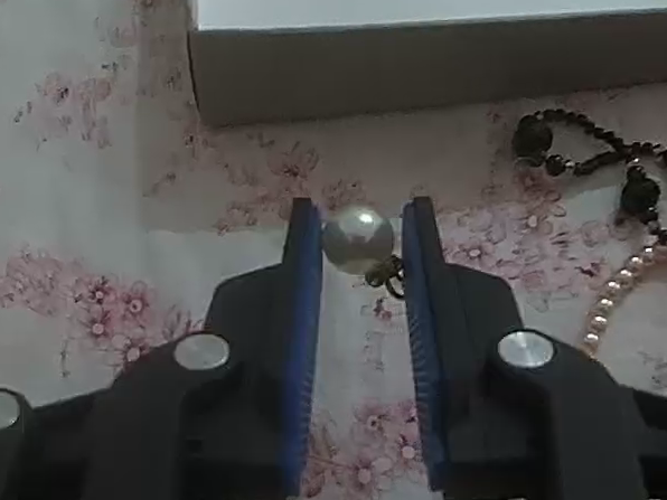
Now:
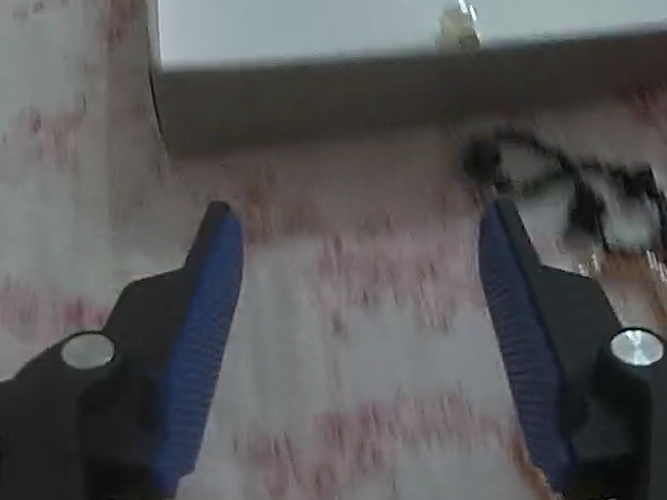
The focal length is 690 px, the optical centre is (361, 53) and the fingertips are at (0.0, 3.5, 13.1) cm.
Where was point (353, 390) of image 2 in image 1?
[395, 380]
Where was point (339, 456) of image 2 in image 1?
[379, 451]
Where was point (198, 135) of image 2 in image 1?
[235, 106]
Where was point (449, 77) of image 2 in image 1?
[496, 53]
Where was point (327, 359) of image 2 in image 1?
[368, 346]
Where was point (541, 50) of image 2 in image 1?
[590, 28]
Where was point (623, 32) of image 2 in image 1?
out of view
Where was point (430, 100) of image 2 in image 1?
[476, 76]
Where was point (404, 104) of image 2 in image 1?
[449, 80]
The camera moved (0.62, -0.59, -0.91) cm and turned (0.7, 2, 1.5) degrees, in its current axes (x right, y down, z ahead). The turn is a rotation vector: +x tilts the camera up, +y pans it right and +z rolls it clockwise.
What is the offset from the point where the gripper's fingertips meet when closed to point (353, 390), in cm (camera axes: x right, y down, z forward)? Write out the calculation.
Match in image 1: (395, 380)
Lens distortion: too large to triangulate
Depth by eye ≈ 14.6 cm
Right of the camera ≈ -0.2 cm
Down from the camera ≈ 7.8 cm
From the fingertips = (right, down, depth) - fingertips = (-0.2, 7.8, 14.6) - (0.0, 3.5, 13.1) = (-0.2, 4.3, 1.5) cm
Between the fingers? no
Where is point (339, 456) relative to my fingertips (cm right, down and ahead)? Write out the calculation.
Match in image 1: (379, 451)
Lens distortion: too large to triangulate
Depth by eye ≈ 13.3 cm
Right of the camera ≈ -0.5 cm
Down from the camera ≈ 8.9 cm
From the fingertips = (right, down, depth) - fingertips = (-0.5, 8.9, 13.3) - (0.0, 3.5, 13.1) = (-0.5, 5.4, 0.2) cm
Between the fingers? no
